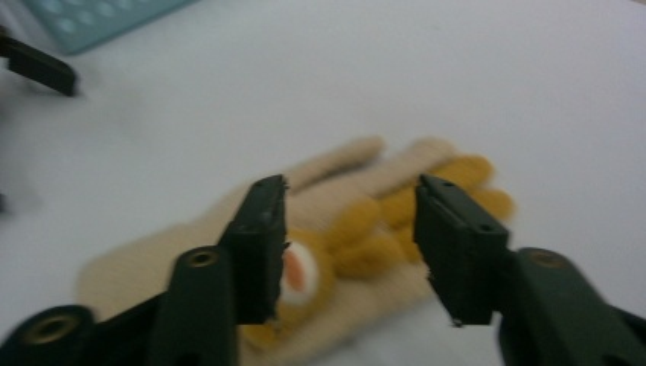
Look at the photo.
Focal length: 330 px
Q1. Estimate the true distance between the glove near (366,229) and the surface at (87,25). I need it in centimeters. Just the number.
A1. 27

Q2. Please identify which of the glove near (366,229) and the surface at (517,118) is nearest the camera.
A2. glove near (366,229)

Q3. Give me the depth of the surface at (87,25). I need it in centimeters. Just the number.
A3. 26

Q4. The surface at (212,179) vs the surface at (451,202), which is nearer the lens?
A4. surface at (451,202)

